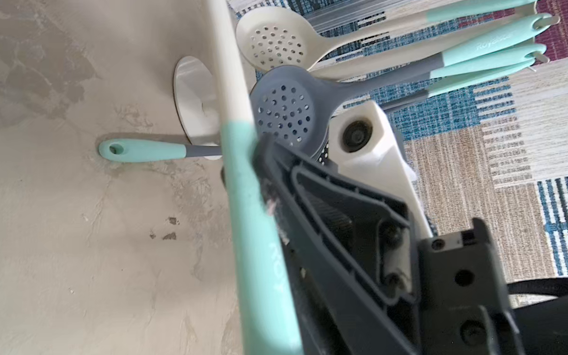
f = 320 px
how far away is the point at x=164, y=213 from the camera in this shot
(in inches) No need to be exact. Format: JSON

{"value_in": 14}

How much farther away does the point at x=485, y=35 sit than the point at x=435, y=291 (inches)? No need to be exact. Format: JSON

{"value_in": 8}

So which is further, the point at x=242, y=21 or the point at x=387, y=320? Format: JSON

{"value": "point at x=242, y=21"}

Please compare the point at x=419, y=228 and the point at x=367, y=205 and say which is nearer to the camera. Format: JSON

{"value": "point at x=367, y=205"}

